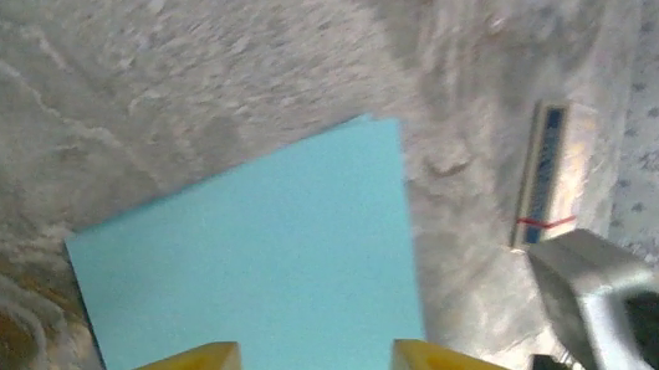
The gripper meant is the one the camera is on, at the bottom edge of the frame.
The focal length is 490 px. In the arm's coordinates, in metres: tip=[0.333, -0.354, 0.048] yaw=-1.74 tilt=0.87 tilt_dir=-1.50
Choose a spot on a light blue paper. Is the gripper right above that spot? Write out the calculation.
Light blue paper: pixel (282, 257)
Spot straight below the gripper: (193, 302)
Gap right in the picture: about 0.030 m
Gap up in the picture: about 0.002 m
Picture right, in the arm's axes = (cos(yaw), sin(yaw)) = (cos(-1.74), sin(-1.74)) = (-0.168, -0.986)
Picture up, in the arm's axes = (-sin(yaw), cos(yaw)) = (0.986, -0.168)
Move = gap right * picture right + gap up * picture up = 0.030 * (-0.168, -0.986) + 0.002 * (0.986, -0.168) = (-0.003, -0.030) m
Goal = tip + move = (0.333, -0.354) + (-0.003, -0.030) = (0.330, -0.384) m
Length of the move = sqrt((-0.003)^2 + (-0.030)^2) = 0.030 m
Lined up (within 0.02 m)? 0.030 >= 0.02, so no
